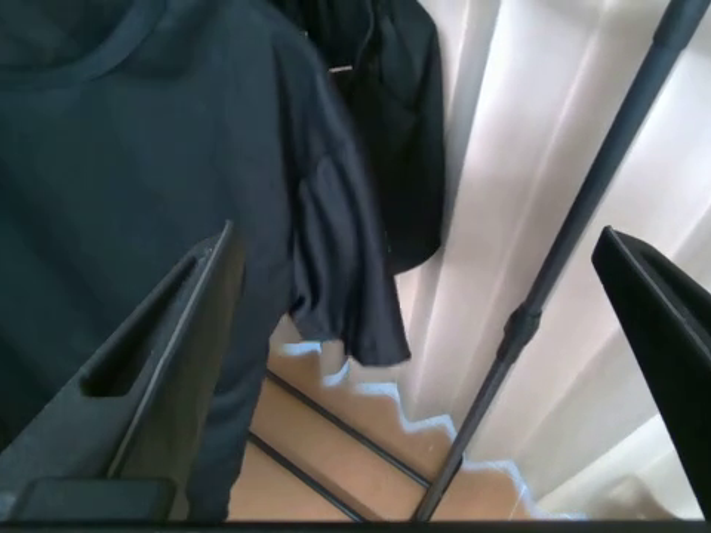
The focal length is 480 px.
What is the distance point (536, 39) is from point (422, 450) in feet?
3.458

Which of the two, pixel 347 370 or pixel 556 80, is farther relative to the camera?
pixel 347 370

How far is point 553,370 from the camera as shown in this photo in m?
0.893

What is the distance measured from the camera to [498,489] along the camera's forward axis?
3.946ft

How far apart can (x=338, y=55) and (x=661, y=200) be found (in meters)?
0.429

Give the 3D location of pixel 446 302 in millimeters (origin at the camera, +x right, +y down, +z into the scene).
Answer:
(180, 71, 926)

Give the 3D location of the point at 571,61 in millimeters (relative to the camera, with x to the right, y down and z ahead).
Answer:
(251, -239, 538)

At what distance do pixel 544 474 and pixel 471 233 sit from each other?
683 mm

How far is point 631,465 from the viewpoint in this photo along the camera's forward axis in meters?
0.891

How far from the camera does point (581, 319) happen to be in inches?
30.07

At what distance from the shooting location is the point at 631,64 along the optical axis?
0.489m

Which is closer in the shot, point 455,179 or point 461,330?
point 455,179

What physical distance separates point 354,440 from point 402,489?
0.176 m

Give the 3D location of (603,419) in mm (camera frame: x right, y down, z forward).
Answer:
(461, 285, 855)

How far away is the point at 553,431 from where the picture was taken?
1033mm

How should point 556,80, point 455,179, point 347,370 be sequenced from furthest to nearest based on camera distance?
1. point 347,370
2. point 455,179
3. point 556,80

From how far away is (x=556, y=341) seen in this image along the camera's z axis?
0.814 meters

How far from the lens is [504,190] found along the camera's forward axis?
0.717 m

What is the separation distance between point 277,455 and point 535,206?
921 mm

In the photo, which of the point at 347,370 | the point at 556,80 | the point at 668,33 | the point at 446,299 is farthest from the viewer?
the point at 347,370

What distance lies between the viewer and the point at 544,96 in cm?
58.5

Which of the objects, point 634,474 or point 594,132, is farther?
point 634,474

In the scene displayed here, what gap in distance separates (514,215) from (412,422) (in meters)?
0.780
